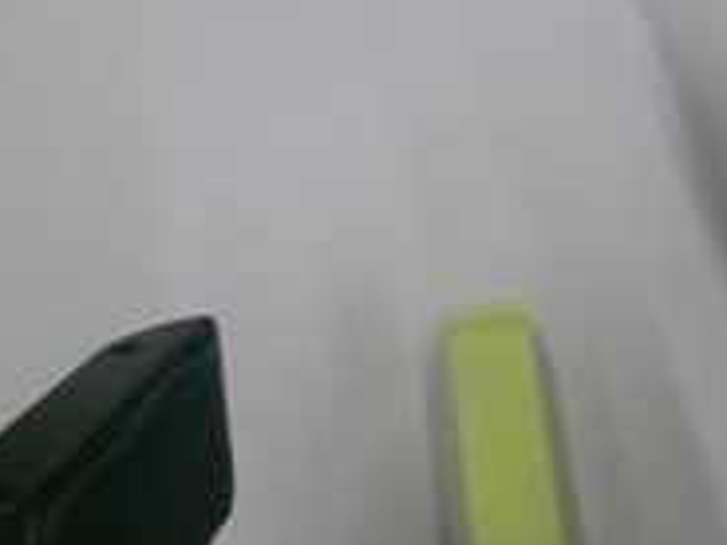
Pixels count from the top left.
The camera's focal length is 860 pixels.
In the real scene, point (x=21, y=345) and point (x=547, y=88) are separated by 100 millimeters, point to point.
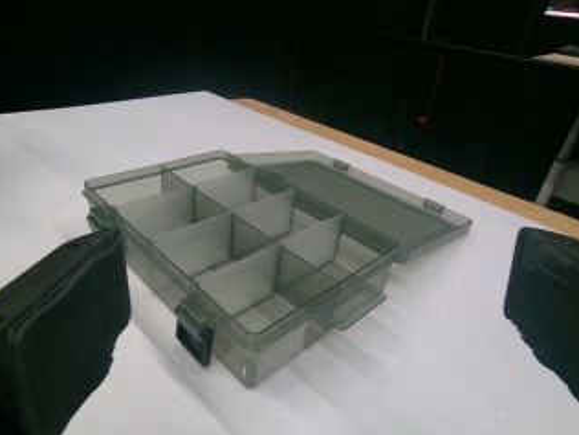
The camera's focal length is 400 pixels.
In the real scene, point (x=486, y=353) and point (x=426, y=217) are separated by 152 millimeters, point to point.
